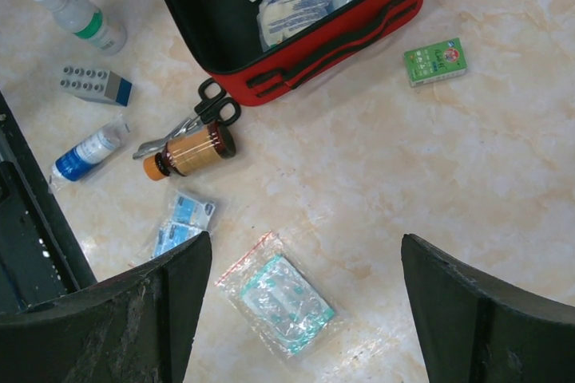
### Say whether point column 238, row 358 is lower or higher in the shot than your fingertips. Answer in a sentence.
In the shot, point column 238, row 358 appears lower than the fingertips.

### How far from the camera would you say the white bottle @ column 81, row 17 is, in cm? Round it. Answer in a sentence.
The white bottle @ column 81, row 17 appears at a camera distance of 39 centimetres.

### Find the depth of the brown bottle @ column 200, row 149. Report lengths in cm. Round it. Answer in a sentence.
The distance from the camera to the brown bottle @ column 200, row 149 is 37 centimetres.

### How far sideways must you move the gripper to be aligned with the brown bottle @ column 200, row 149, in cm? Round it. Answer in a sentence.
I need to move sideways to line up with the brown bottle @ column 200, row 149, and the move is 12 centimetres left.

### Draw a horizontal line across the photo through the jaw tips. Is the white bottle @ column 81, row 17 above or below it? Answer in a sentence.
In the photo, the white bottle @ column 81, row 17 is above the jaw tips.

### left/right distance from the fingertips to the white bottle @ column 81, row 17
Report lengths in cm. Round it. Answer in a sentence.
Relative to the jaws, the side-to-side position of the white bottle @ column 81, row 17 is 26 centimetres left.

